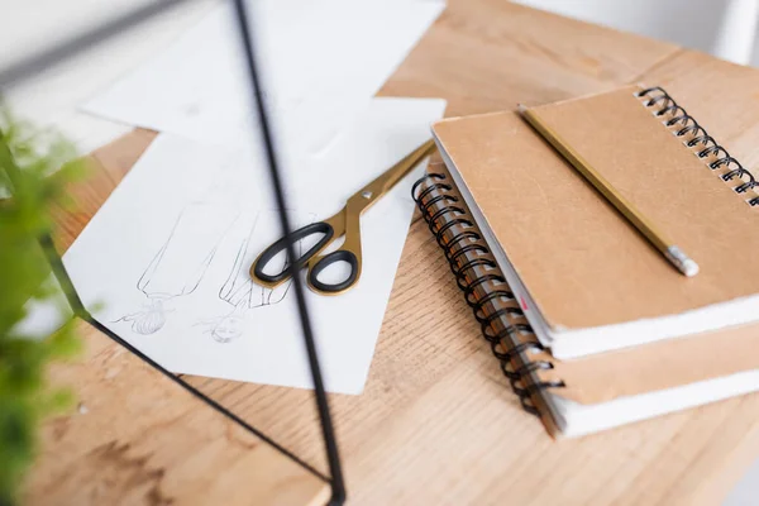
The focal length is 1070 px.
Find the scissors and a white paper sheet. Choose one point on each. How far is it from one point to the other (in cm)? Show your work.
Scissors: at (334, 233), depth ≈ 77.8 cm
White paper sheet: at (223, 232), depth ≈ 80.2 cm
Gap in the image plane ≈ 8.5 cm
Depth gap = 80.2 − 77.8 = 2.4 cm
Total distance = √(gap in the image plane² + depth gap²) = √(8.5² + 2.4²) = 8.8 cm
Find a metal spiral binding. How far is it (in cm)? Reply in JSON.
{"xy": [482, 286], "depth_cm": 71.6}
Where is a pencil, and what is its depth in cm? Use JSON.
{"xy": [615, 197], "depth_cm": 72.8}
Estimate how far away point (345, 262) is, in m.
0.765
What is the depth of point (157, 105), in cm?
94.0
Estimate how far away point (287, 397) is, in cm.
68.6
